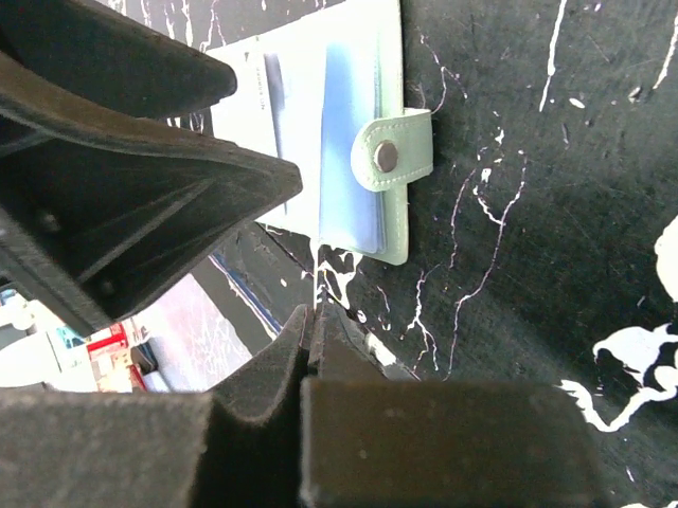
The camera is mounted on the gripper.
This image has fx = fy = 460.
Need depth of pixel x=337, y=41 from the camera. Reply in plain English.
Pixel x=337, y=41 lies at roughly 18.4 centimetres from the camera.
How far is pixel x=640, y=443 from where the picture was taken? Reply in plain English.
In this image, the depth of pixel x=640, y=443 is roughly 13.7 centimetres.
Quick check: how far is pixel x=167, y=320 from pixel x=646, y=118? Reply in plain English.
Taking depth into account, pixel x=167, y=320 and pixel x=646, y=118 are 55.7 centimetres apart.
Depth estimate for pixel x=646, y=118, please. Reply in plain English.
Measured from the camera, pixel x=646, y=118 is 11.5 centimetres away.
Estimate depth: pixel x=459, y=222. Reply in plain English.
Seen from the camera, pixel x=459, y=222 lies at a depth of 17.0 centimetres.
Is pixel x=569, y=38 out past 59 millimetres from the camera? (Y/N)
Y.
